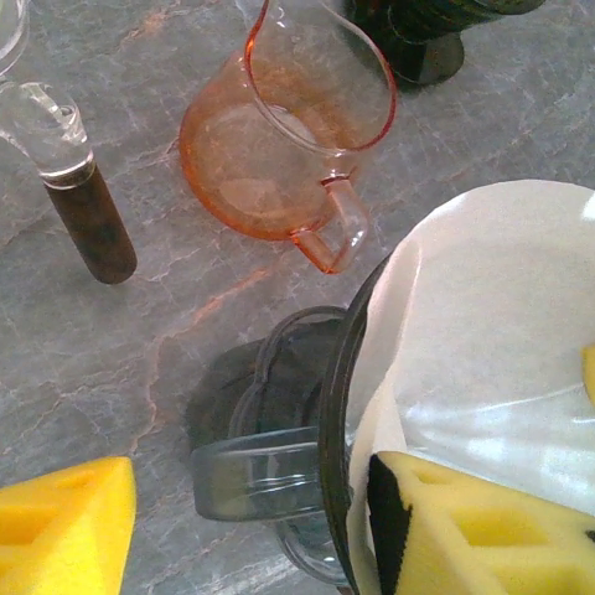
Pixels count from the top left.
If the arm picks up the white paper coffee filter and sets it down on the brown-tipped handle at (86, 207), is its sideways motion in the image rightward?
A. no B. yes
A
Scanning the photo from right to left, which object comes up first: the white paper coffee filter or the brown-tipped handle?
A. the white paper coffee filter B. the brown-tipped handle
A
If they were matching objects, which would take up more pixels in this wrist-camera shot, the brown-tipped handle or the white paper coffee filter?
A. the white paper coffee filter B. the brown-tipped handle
A
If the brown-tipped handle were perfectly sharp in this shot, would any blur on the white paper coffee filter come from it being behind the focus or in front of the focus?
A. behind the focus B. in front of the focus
B
